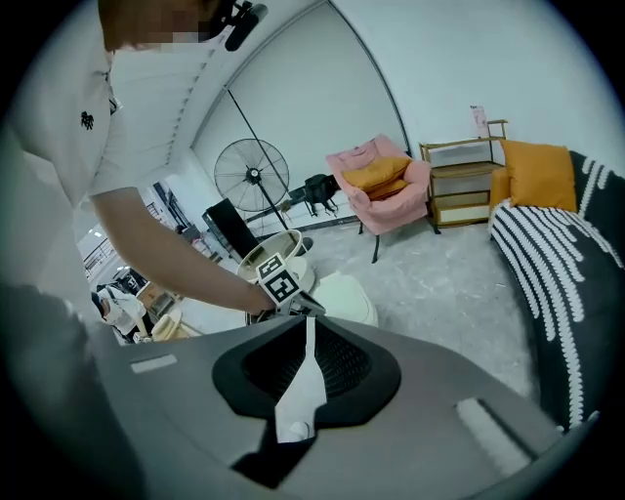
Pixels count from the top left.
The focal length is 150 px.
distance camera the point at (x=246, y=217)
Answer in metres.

3.07 m.

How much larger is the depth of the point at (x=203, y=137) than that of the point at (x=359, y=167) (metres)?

0.84 m.

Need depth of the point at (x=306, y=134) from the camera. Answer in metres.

1.56 m.

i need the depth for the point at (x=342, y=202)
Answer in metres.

1.75 m.

